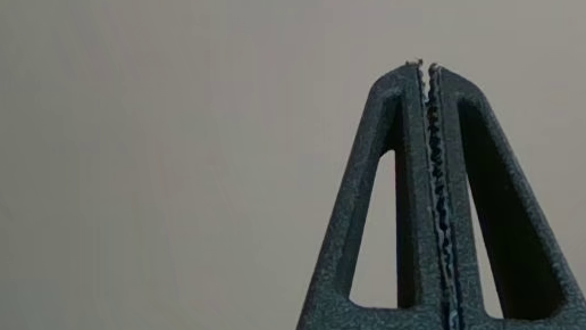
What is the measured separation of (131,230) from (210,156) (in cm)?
12.7

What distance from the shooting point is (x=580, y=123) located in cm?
65.6

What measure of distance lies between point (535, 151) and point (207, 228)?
331 millimetres

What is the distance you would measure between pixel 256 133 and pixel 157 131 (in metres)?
0.089

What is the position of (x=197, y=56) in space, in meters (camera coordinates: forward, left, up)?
(0.616, 0.082, 0.091)

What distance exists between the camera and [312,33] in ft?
1.975

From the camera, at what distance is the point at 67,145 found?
26.66 inches

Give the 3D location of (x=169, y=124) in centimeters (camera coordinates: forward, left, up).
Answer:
(66.1, 11.2, 3.6)

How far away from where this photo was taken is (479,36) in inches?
23.66

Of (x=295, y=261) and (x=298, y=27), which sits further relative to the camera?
(x=295, y=261)

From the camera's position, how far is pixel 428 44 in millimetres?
606

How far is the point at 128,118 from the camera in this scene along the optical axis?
658 millimetres

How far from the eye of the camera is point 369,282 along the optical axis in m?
0.786

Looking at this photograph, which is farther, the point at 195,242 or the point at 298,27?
the point at 195,242

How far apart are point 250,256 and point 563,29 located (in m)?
0.386

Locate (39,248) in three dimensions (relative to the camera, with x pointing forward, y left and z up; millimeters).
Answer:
(762, 259, -84)

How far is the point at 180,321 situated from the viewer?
0.833m

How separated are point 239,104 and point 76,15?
6.00 inches

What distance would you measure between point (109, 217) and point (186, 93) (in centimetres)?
17.1

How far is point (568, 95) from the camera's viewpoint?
63.6 centimetres
